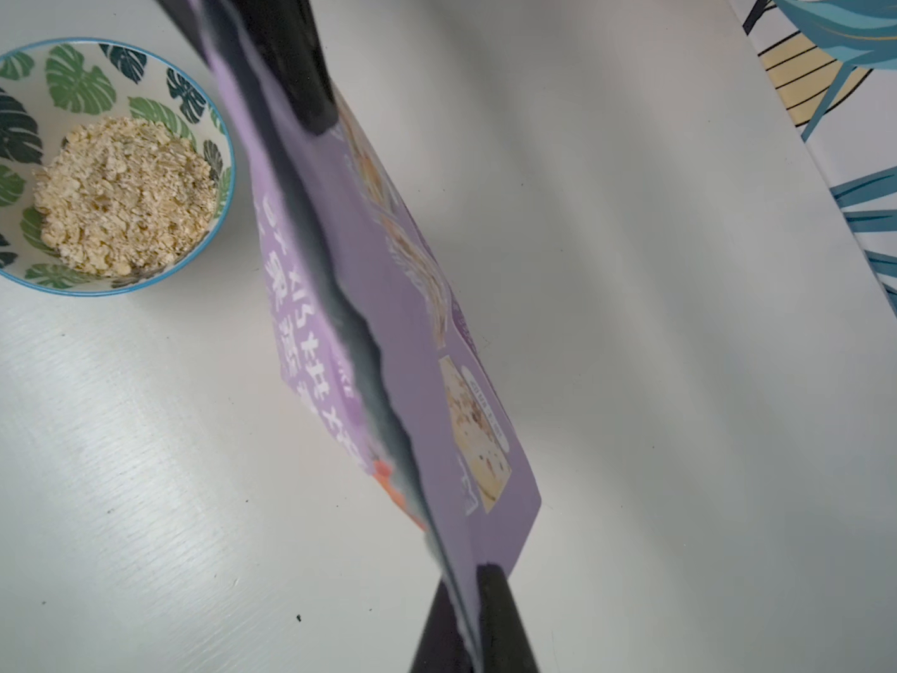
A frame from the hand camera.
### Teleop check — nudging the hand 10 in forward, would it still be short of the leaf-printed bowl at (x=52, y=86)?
No.

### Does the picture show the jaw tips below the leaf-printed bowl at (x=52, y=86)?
Yes.

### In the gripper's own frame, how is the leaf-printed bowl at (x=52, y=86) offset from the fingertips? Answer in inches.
Left: 8.4 in / up: 3.9 in / forward: 7.2 in.

